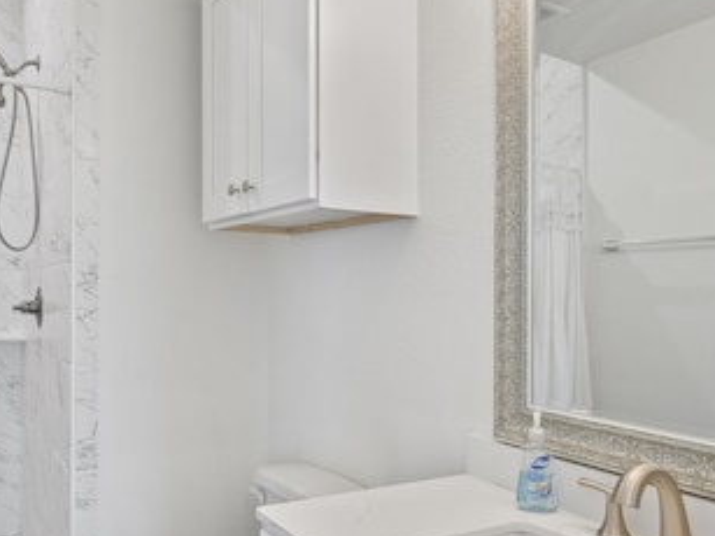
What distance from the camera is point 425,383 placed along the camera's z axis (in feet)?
5.10

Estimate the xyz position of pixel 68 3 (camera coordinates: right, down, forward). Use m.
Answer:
(-0.95, -0.87, 1.91)

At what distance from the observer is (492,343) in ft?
4.56

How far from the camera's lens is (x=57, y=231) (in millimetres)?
2040

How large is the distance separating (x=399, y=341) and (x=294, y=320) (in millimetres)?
518

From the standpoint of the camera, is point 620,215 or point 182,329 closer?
point 620,215

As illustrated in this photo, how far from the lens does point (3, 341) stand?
268 centimetres

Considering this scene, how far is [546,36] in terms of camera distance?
1325 mm

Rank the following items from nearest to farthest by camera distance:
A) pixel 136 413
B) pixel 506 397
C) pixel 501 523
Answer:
pixel 501 523
pixel 506 397
pixel 136 413

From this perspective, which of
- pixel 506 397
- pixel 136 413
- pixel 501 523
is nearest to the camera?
pixel 501 523

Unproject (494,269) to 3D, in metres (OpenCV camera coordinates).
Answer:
(0.27, 0.00, 1.38)

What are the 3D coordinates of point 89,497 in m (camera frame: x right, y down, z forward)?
(-0.83, 0.71, 1.77)

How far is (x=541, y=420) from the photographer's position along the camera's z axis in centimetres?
128

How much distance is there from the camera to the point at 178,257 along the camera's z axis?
201 centimetres

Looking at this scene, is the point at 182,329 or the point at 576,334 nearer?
the point at 576,334

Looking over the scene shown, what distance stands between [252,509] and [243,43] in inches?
59.8

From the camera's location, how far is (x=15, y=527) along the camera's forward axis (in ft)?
9.12

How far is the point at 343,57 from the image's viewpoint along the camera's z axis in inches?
57.6

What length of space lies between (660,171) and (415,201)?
56 cm

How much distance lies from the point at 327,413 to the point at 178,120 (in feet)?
3.55

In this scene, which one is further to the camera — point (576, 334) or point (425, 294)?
point (425, 294)

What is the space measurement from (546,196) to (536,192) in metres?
0.02

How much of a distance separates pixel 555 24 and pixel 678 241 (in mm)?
497
